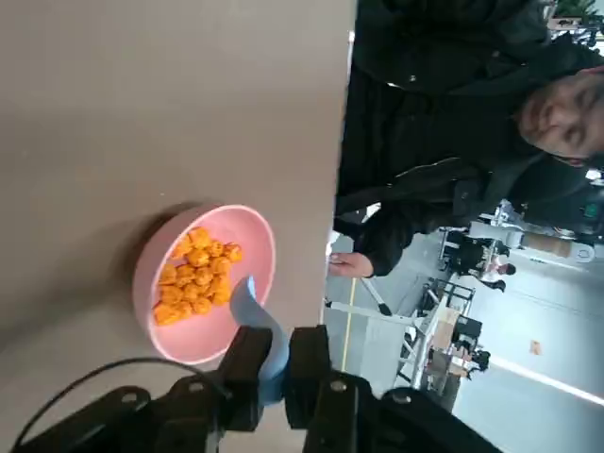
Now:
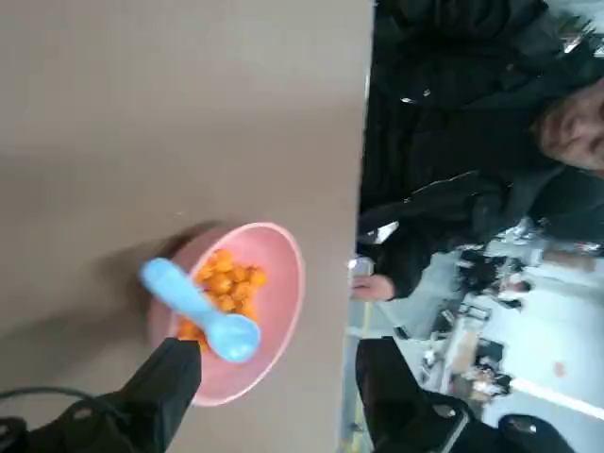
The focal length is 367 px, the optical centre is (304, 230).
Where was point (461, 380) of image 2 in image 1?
[439, 356]
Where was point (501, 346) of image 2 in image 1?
[480, 324]
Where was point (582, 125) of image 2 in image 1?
[560, 114]
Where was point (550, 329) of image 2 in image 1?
[530, 310]
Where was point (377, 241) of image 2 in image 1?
[363, 219]
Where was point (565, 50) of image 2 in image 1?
[552, 38]
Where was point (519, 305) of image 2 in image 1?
[503, 285]
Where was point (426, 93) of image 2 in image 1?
[412, 79]
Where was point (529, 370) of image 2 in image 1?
[507, 347]
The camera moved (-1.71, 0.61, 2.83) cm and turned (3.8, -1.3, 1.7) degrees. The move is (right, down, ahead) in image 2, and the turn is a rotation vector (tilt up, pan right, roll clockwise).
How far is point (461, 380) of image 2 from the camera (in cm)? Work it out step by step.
Match in image 1: (439, 356)
Lens distortion: small
Without the rotation = (439, 356) rotated by (-3.8, 1.3, -1.7) degrees = (456, 381)
Shift in x = 456 − 461 = -5 px, too small to triangulate
Depth by eye ≈ 219.8 cm
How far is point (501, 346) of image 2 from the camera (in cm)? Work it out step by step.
Match in image 1: (480, 324)
Lens distortion: small
Without the rotation = (480, 324) rotated by (-3.8, 1.3, -1.7) degrees = (497, 346)
Shift in x = 497 − 501 = -4 px, too small to triangulate
Depth by eye ≈ 224.8 cm
